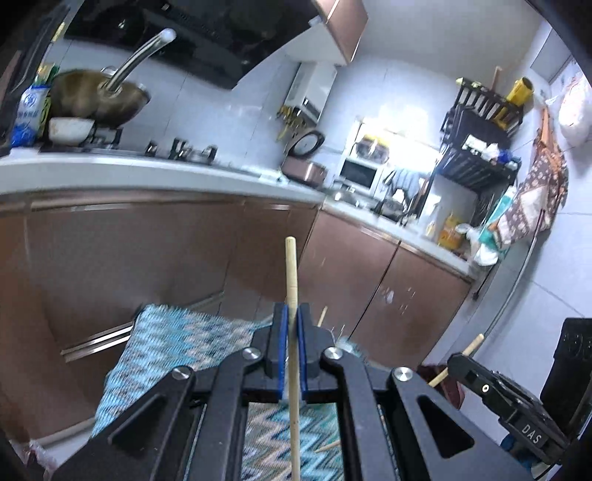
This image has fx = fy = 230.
Give the 3D distance separating the spot at pixel 482,183 and the spot at pixel 111,149. 167.8 cm
What is the true 3D distance from the spot at pixel 428,335 to the spot at pixel 245,225? 104.7 cm
Which is nearest the camera out of the spot at pixel 428,335 and the spot at pixel 245,225? The spot at pixel 245,225
How much deeper does the spot at pixel 277,127 sit in the image than the spot at pixel 482,183? 44.9 cm
From the camera, how far is the spot at pixel 250,246? 76.9 cm
Tell me which of the spot at pixel 111,149 and the spot at pixel 341,376 is more distant from the lens. The spot at pixel 111,149
